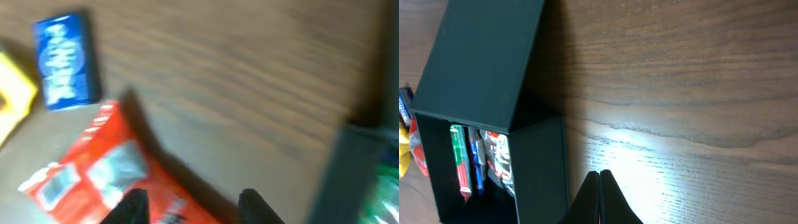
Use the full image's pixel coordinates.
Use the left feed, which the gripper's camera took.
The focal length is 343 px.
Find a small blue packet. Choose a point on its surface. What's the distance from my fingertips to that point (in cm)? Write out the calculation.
Where the fingertips would meet: pixel (186, 206), depth ≈ 9.5 cm
Small blue packet: pixel (66, 58), depth ≈ 28.3 cm
Forward = object depth − fingertip depth = 28.3 − 9.5 = 18.8 cm
Right of the fingertips ≈ -10.1 cm
Down from the fingertips ≈ -5.7 cm
Distance = √(forward² + right² + down²) = √(18.8² + (-10.1)² + (-5.7)²) = 22.1 cm
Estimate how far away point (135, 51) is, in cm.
29.9
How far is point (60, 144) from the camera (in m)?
0.304
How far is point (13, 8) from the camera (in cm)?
31.0
